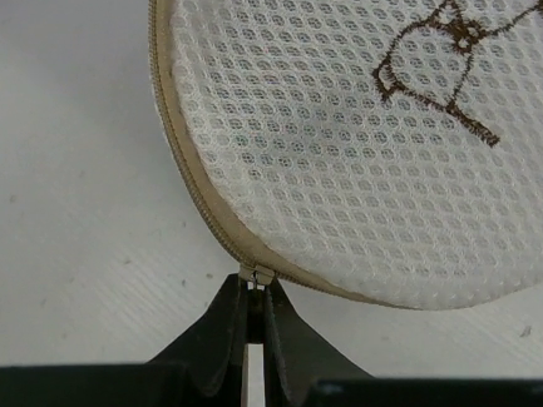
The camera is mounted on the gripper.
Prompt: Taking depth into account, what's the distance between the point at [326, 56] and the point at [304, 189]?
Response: 3.5 cm

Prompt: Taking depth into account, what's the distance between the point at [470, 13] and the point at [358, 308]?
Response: 17.6 cm

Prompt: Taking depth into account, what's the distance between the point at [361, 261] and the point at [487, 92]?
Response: 5.5 cm

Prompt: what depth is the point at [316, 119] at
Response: 12.9 cm from the camera.

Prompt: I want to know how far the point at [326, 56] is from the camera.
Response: It's roughly 12.8 cm from the lens.

